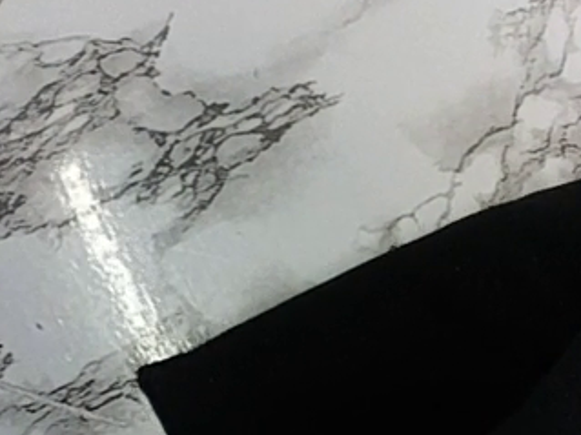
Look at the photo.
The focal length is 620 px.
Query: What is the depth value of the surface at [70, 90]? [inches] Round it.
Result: roughly 7 inches
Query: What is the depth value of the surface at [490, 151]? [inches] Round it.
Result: roughly 8 inches
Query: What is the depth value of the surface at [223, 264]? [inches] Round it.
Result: roughly 7 inches
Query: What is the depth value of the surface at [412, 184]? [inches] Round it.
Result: roughly 8 inches
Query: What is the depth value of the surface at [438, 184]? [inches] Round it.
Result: roughly 8 inches
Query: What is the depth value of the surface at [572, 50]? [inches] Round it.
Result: roughly 9 inches
